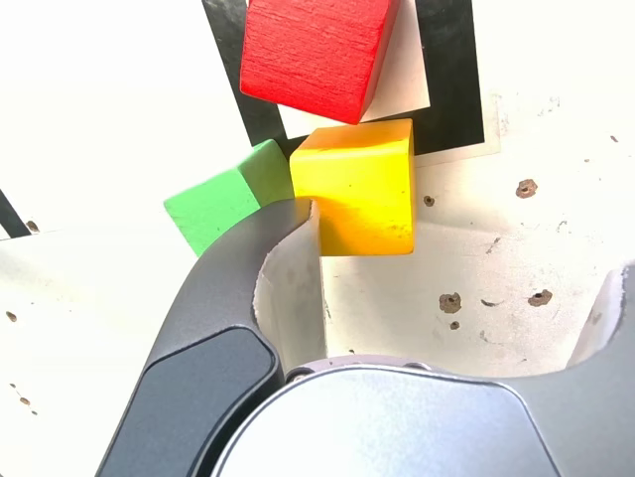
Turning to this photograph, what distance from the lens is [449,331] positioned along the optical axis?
20.0 cm

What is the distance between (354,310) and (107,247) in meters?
0.15

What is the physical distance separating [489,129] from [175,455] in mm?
148

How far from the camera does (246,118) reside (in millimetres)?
172

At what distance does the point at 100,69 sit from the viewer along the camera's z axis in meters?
0.18

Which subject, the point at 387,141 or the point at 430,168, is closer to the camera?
the point at 387,141

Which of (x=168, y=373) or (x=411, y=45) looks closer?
(x=168, y=373)

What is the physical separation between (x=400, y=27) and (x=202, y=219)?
0.338 feet

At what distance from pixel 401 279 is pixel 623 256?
9.2 cm

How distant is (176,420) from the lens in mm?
60

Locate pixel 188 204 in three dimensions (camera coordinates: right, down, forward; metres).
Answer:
(-0.049, -0.014, 0.151)

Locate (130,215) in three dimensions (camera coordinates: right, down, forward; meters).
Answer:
(-0.103, -0.013, 0.217)

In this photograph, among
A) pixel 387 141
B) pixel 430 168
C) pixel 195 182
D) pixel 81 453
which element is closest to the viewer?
pixel 387 141

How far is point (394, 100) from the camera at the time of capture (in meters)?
0.15

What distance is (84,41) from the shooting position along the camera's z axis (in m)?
0.17

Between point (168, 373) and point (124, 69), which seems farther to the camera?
point (124, 69)

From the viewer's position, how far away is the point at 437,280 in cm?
18.7

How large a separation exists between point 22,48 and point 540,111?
0.23 m

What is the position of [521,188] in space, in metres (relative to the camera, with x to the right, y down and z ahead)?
(0.084, -0.021, 0.156)

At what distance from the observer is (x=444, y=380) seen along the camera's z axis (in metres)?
0.06

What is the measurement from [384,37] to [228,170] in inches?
2.69

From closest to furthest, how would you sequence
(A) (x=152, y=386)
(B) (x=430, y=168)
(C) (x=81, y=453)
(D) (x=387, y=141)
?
1. (A) (x=152, y=386)
2. (D) (x=387, y=141)
3. (B) (x=430, y=168)
4. (C) (x=81, y=453)

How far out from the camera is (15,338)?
31.1cm
